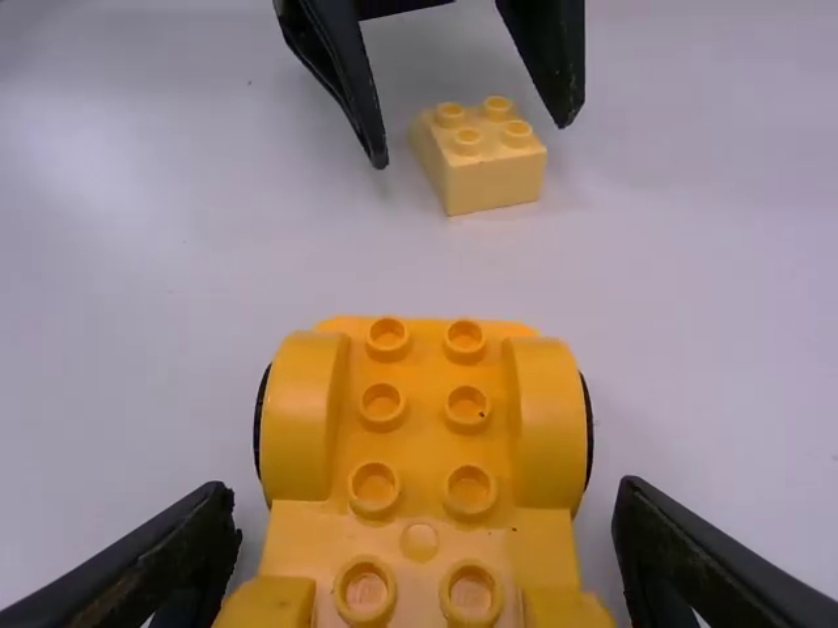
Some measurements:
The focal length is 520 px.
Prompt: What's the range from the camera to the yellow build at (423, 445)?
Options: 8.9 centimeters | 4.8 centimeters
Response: 8.9 centimeters

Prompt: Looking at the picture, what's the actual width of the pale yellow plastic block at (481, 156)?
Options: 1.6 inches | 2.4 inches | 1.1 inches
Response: 1.6 inches

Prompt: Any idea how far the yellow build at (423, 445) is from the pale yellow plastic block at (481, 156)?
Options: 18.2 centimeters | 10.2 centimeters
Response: 10.2 centimeters

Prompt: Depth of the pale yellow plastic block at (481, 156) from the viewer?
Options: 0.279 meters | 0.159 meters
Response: 0.159 meters

